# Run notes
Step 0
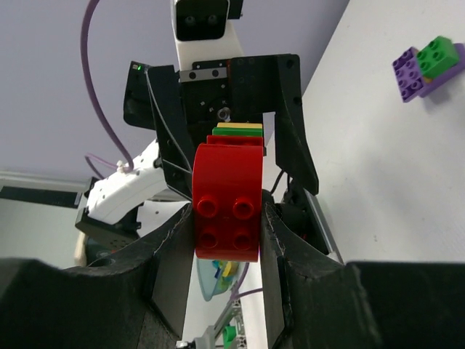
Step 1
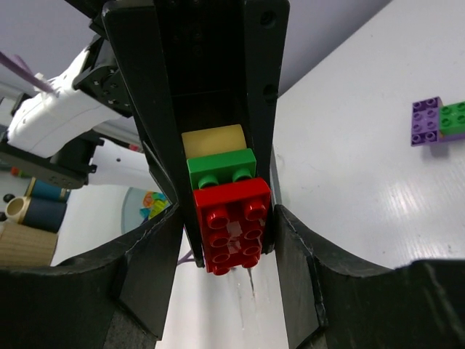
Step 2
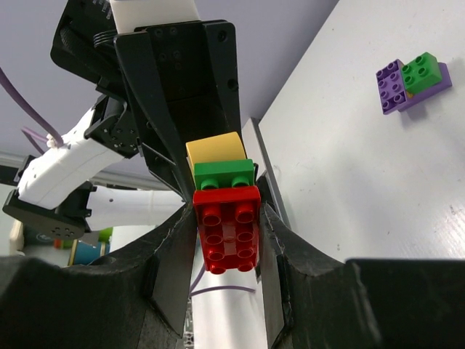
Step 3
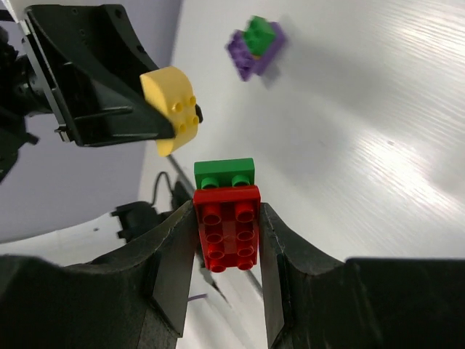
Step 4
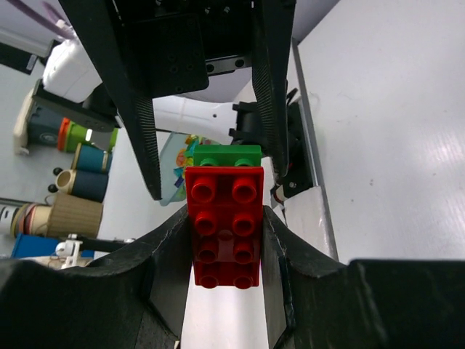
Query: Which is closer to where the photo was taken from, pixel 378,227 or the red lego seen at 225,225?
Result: red lego seen at 225,225
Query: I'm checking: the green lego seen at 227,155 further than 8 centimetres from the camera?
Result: Yes
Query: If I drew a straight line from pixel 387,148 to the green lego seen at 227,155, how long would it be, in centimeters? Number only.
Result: 35
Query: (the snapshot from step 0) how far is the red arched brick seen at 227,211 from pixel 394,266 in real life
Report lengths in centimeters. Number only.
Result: 10
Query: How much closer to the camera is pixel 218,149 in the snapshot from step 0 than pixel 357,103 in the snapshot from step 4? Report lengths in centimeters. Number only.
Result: 33
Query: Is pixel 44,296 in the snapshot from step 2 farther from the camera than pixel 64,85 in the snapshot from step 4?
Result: No
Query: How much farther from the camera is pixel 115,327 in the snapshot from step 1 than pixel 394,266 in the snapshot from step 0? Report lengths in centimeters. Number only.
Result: 4
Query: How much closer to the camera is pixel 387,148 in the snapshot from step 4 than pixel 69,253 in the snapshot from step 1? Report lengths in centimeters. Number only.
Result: 139
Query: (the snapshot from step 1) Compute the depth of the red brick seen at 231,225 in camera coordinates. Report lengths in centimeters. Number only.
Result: 13
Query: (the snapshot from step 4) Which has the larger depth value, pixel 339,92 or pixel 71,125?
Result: pixel 71,125
